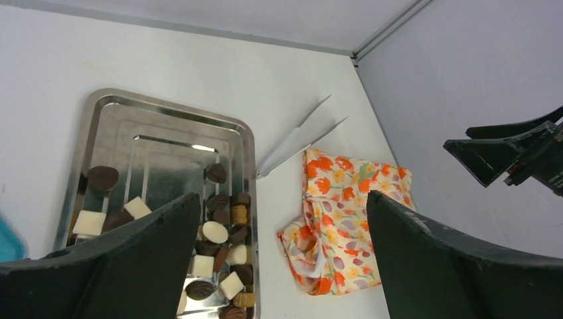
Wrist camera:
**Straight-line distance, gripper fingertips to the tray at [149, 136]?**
around 34.8 cm

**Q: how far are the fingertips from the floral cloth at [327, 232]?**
around 41.1 cm

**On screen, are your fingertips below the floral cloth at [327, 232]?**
no

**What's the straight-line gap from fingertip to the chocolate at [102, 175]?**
around 31.2 cm

